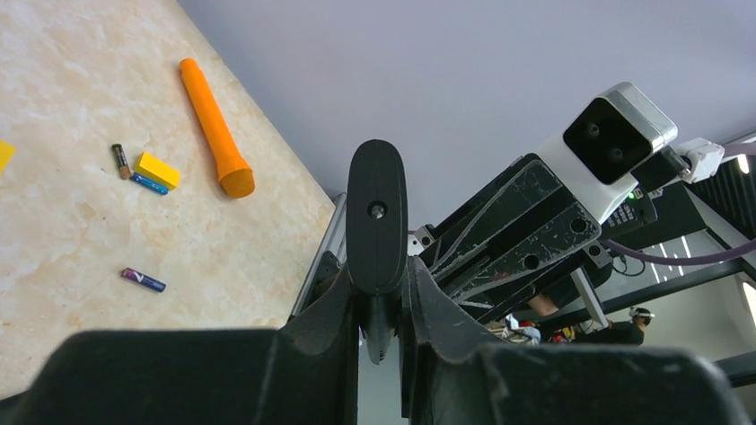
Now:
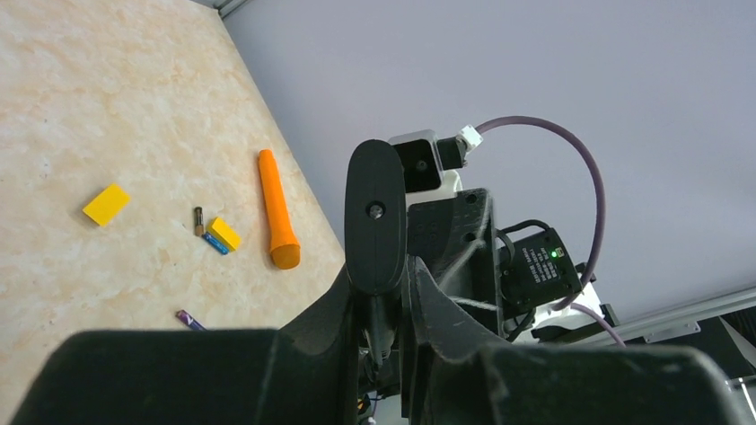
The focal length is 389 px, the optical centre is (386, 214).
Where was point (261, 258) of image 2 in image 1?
[210, 189]
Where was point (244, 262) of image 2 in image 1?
[191, 199]
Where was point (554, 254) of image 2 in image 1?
moved
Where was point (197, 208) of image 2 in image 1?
[116, 146]
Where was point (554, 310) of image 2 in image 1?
hidden
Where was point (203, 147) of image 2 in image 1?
[103, 67]
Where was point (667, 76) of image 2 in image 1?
out of view
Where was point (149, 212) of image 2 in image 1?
[50, 161]
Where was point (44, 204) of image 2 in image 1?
out of view
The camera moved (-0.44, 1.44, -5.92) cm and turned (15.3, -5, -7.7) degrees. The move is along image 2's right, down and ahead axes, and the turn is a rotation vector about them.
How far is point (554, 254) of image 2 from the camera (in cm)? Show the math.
In image 1: it moved, so can't triangulate
Estimated depth ≈ 30.1 cm
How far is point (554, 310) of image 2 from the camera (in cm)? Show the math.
In image 1: hidden, so can't triangulate
Estimated depth ≈ 41.7 cm
